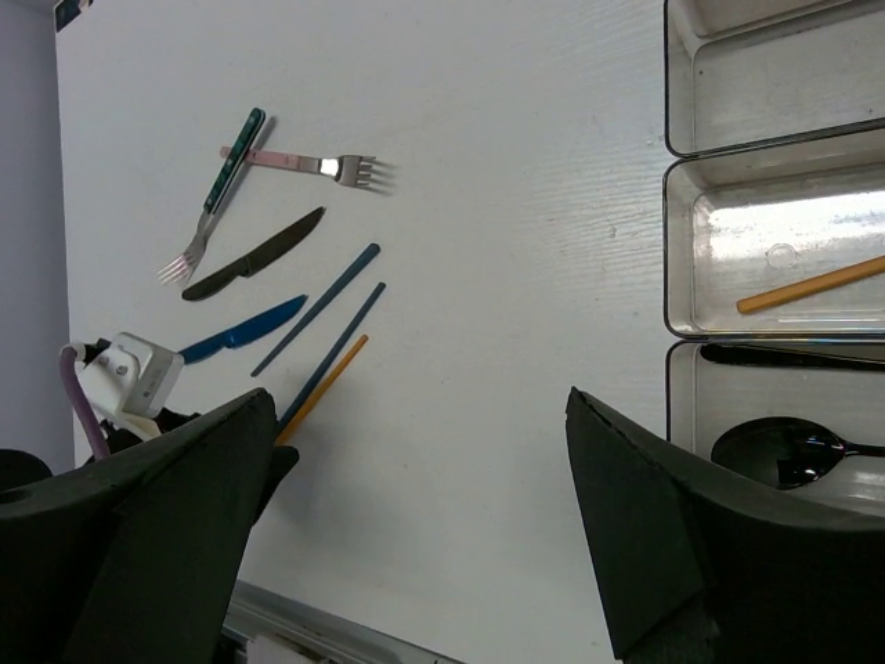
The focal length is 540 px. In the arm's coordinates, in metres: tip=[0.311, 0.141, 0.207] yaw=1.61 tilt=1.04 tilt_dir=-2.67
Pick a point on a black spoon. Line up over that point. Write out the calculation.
Black spoon: at (784, 453)
Spot straight below the gripper: (630, 374)
Offset right in the picture ≈ 0.077 m
Offset up in the picture ≈ -0.033 m
Picture right, in the arm's axes = (cos(yaw), sin(yaw)) = (cos(1.61), sin(1.61)) = (-0.039, 0.999)
Picture up, in the arm's axes = (-sin(yaw), cos(yaw)) = (-0.999, -0.039)
Move = offset right * picture right + offset up * picture up = 0.077 * (-0.039, 0.999) + (-0.033) * (-0.999, -0.039) = (0.030, 0.078) m
Target = tip + move = (0.311, 0.141) + (0.030, 0.078) = (0.341, 0.219) m
Length of the move = sqrt(0.030^2 + 0.078^2) = 0.084 m
Lined up before moving (within 0.02 m)? 0.084 >= 0.02, so no
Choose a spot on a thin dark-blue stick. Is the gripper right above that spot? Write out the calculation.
Thin dark-blue stick: at (374, 249)
Spot straight below the gripper: (630, 374)
Offset right in the picture ≈ -0.190 m
Offset up in the picture ≈ 0.088 m
Picture right, in the arm's axes = (cos(yaw), sin(yaw)) = (cos(1.61), sin(1.61)) = (-0.039, 0.999)
Picture up, in the arm's axes = (-sin(yaw), cos(yaw)) = (-0.999, -0.039)
Move = offset right * picture right + offset up * picture up = -0.190 * (-0.039, 0.999) + 0.088 * (-0.999, -0.039) = (-0.081, -0.193) m
Target = tip + move = (0.311, 0.141) + (-0.081, -0.193) = (0.230, -0.052) m
Length of the move = sqrt((-0.081)^2 + (-0.193)^2) = 0.209 m
Lined up (within 0.02 m)? 0.209 >= 0.02, so no
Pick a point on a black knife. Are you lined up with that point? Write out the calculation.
Black knife: at (246, 266)
Spot straight below the gripper: (630, 374)
Offset right in the picture ≈ -0.344 m
Offset up in the picture ≈ 0.087 m
Picture right, in the arm's axes = (cos(yaw), sin(yaw)) = (cos(1.61), sin(1.61)) = (-0.039, 0.999)
Picture up, in the arm's axes = (-sin(yaw), cos(yaw)) = (-0.999, -0.039)
Move = offset right * picture right + offset up * picture up = -0.344 * (-0.039, 0.999) + 0.087 * (-0.999, -0.039) = (-0.073, -0.347) m
Target = tip + move = (0.311, 0.141) + (-0.073, -0.347) = (0.238, -0.206) m
Length of the move = sqrt((-0.073)^2 + (-0.347)^2) = 0.355 m
Lined up (within 0.02 m)? 0.355 >= 0.02, so no
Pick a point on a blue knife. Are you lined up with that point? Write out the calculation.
Blue knife: at (250, 331)
Spot straight below the gripper: (630, 374)
Offset right in the picture ≈ -0.342 m
Offset up in the picture ≈ 0.026 m
Picture right, in the arm's axes = (cos(yaw), sin(yaw)) = (cos(1.61), sin(1.61)) = (-0.039, 0.999)
Picture up, in the arm's axes = (-sin(yaw), cos(yaw)) = (-0.999, -0.039)
Move = offset right * picture right + offset up * picture up = -0.342 * (-0.039, 0.999) + 0.026 * (-0.999, -0.039) = (-0.013, -0.343) m
Target = tip + move = (0.311, 0.141) + (-0.013, -0.343) = (0.298, -0.202) m
Length of the move = sqrt((-0.013)^2 + (-0.343)^2) = 0.343 m
Lined up (within 0.02 m)? 0.343 >= 0.02, so no
